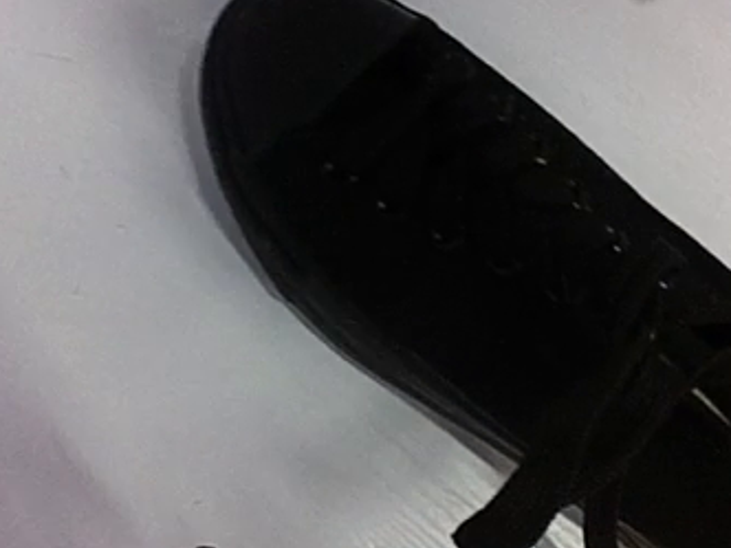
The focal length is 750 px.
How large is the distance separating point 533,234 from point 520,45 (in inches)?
4.33

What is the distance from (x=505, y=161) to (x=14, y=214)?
15.3cm

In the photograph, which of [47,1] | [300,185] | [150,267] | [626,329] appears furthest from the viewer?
[47,1]

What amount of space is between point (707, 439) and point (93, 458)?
0.165 meters

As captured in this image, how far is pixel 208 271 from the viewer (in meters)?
0.223

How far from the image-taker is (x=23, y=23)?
246 millimetres

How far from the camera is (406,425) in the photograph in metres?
0.213

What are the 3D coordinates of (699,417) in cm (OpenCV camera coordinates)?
(8.2, 3.7, 17.1)

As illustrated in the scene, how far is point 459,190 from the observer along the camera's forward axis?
0.624 ft

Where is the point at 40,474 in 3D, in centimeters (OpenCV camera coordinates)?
(-9.3, 5.8, 19.7)

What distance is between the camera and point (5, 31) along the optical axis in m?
0.244

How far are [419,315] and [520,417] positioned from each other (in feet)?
0.120

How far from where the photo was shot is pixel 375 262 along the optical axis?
19.5cm

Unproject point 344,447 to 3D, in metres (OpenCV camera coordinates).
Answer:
(-0.006, 0.049, 0.210)

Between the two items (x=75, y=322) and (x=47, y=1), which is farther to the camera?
(x=47, y=1)

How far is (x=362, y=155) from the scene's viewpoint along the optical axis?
19.4cm

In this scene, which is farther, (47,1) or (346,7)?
(47,1)

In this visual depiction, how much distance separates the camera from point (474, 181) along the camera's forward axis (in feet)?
0.622

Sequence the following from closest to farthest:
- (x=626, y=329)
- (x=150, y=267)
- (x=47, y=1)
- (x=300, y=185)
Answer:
(x=626, y=329) < (x=300, y=185) < (x=150, y=267) < (x=47, y=1)

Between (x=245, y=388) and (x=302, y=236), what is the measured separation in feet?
0.160

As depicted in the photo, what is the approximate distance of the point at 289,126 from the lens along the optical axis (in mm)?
199

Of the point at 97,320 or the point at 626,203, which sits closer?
the point at 626,203

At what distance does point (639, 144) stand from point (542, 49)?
51mm
